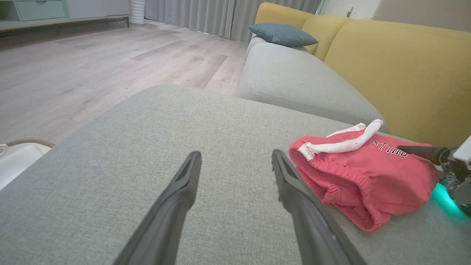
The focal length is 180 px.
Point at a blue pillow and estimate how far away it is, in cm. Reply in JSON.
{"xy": [281, 34], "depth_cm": 149.2}
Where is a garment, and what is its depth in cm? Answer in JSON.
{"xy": [368, 176], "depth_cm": 19.2}
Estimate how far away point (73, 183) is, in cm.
19.2
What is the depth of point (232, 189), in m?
0.214
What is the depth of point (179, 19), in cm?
329.6
